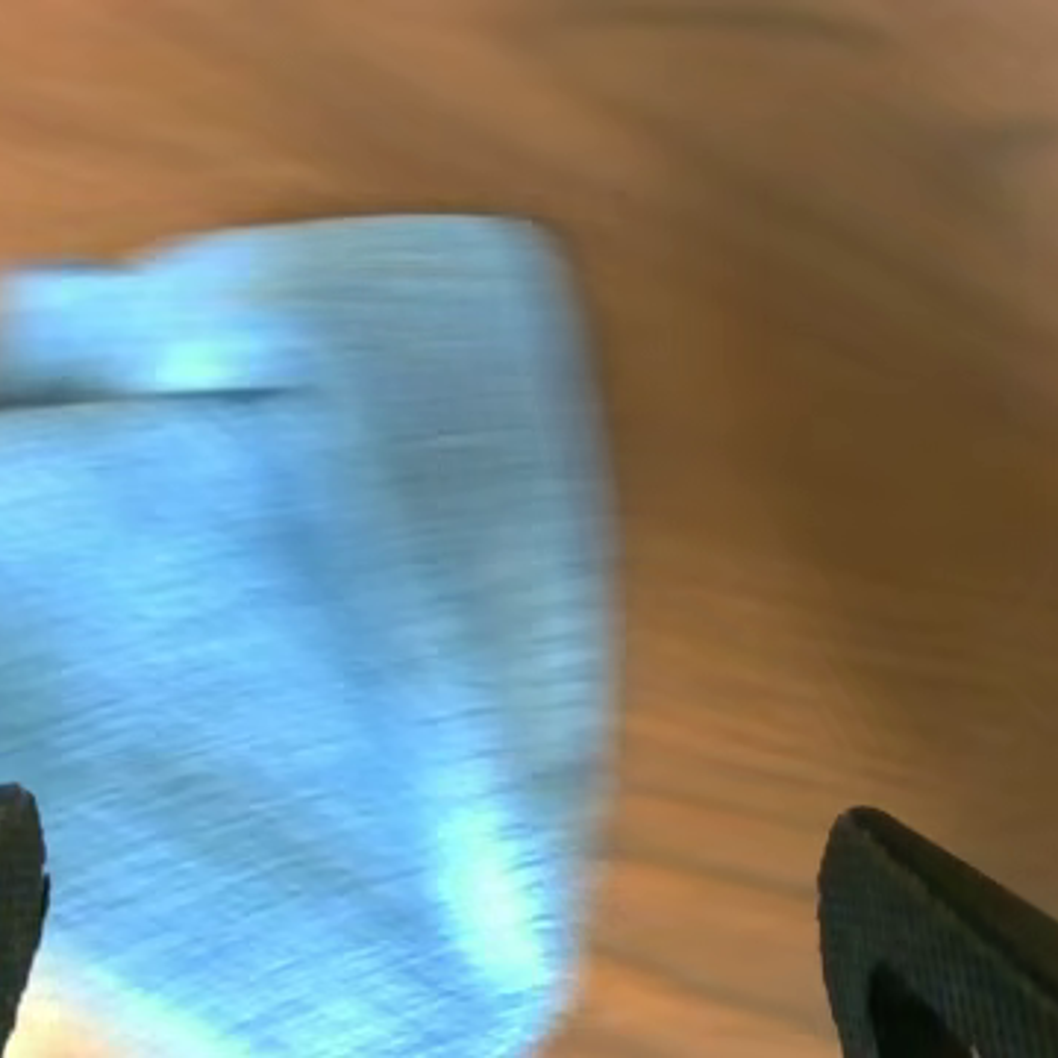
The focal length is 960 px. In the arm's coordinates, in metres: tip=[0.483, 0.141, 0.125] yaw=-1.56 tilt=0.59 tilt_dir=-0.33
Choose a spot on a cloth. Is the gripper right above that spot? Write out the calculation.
Cloth: at (145, 589)
Going straight down, the gripper lands at: (311, 741)
Error right in the picture ≈ -0.039 m
Error up in the picture ≈ 0.034 m
Picture right, in the arm's axes = (cos(yaw), sin(yaw)) = (cos(-1.56), sin(-1.56)) = (0.011, -1.000)
Picture up, in the arm's axes = (-sin(yaw), cos(yaw)) = (1.000, 0.011)
Move = error right · picture right + error up · picture up = -0.039 · (0.011, -1.000) + 0.034 · (1.000, 0.011) = (0.034, 0.039) m
Goal = tip + move = (0.483, 0.141) + (0.034, 0.039) = (0.517, 0.180) m
Length of the move = √(0.034² + 0.039²) = 0.052 m
Lined up (within 0.02 m)? 0.052 ≥ 0.02, so no
